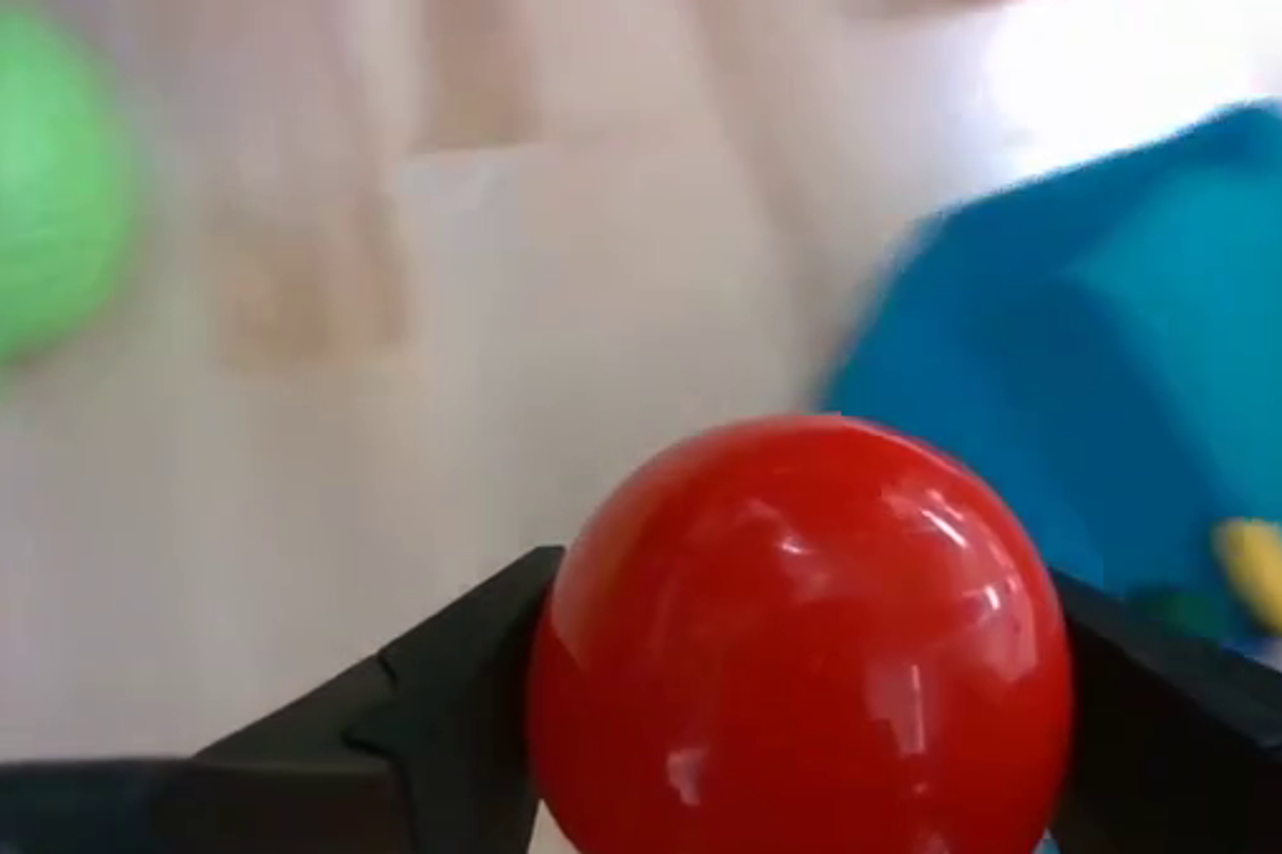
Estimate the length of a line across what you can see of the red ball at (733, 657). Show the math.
Real span ≈ 5.0 cm
Edges: (532, 657), (1069, 657)
Span in the image = 1069 - 532 = 537 px
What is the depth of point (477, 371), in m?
0.19
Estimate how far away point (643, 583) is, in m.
0.07
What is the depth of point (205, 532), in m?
0.17
